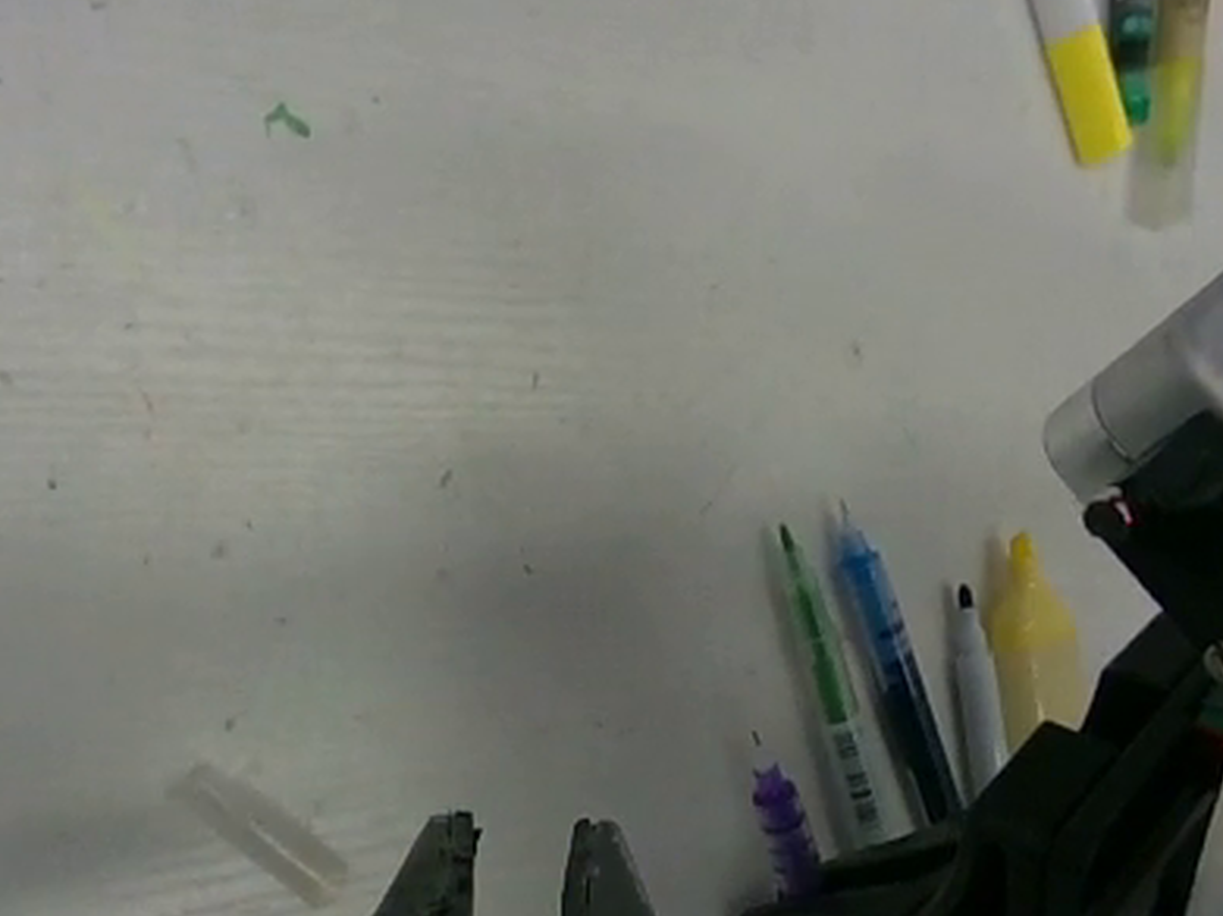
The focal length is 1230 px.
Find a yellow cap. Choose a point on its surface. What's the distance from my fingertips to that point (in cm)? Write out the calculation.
Where the fingertips would meet: at (550, 839), depth ≈ 14.8 cm
Yellow cap: at (1083, 70), depth ≈ 29.1 cm
Forward = object depth − fingertip depth = 29.1 − 14.8 = 14.3 cm
Right of the fingertips ≈ 12.0 cm
Down from the fingertips ≈ -16.0 cm
Distance = √(forward² + right² + down²) = √(14.3² + 12.0² + (-16.0)²) = 24.6 cm
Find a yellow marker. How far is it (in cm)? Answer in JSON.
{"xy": [1033, 641], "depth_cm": 29.4}
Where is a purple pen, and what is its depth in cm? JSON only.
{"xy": [776, 801], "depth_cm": 27.4}
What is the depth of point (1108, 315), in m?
0.311
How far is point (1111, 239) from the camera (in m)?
0.309
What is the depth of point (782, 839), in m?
0.276
